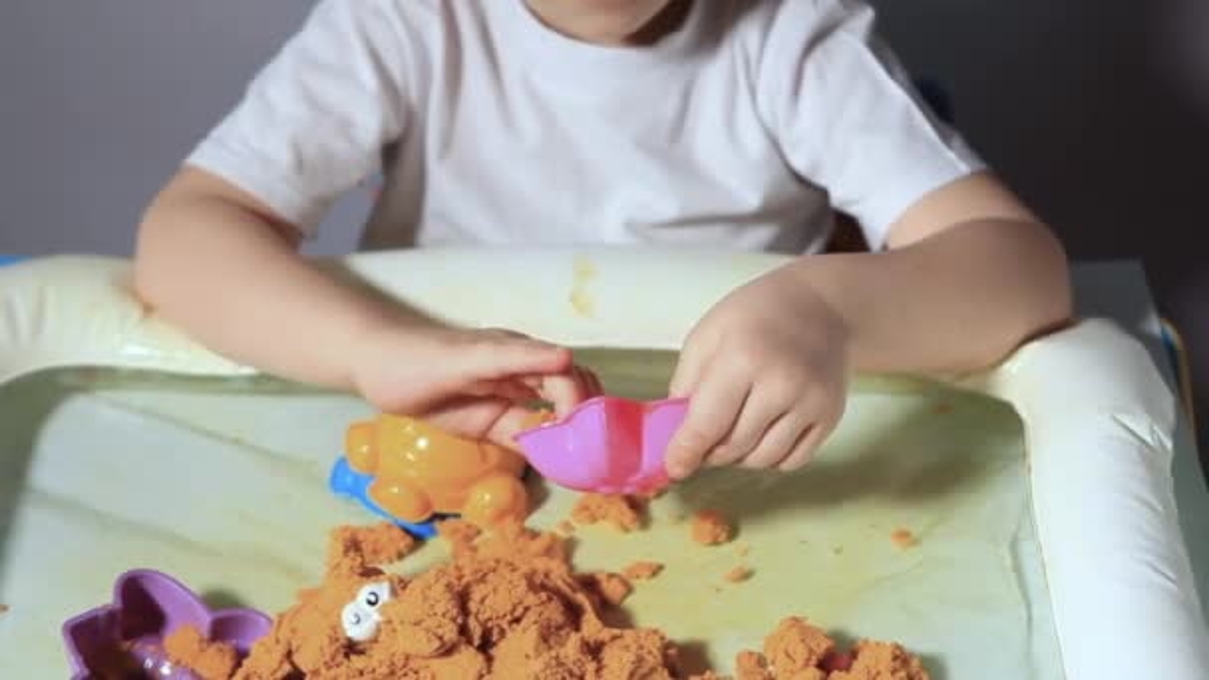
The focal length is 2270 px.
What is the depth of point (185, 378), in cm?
110.9
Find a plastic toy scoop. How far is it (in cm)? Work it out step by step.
Position in the image: (607, 446)
Edge pixels: (527, 458), (679, 428)
Span in pixels = sqrt((679 - 527)**2 + (458 - 428)**2) = 155 px
Real span ~ 6.4 cm
Distance from the camera = focal length * real span / span in pixels = 2270 * 6.4 / 155 = 93.7 cm
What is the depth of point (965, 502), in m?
1.019
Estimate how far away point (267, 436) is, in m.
1.081
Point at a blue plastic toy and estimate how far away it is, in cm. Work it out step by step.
Position in the image: (360, 494)
Edge pixels: (333, 472), (434, 535)
Span in pixels = sqrt((434 - 333)**2 + (535 - 472)**2) = 119 px
Real span ~ 5.5 cm
Distance from the camera = focal length * real span / span in pixels = 2270 * 5.5 / 119 = 104.9 cm
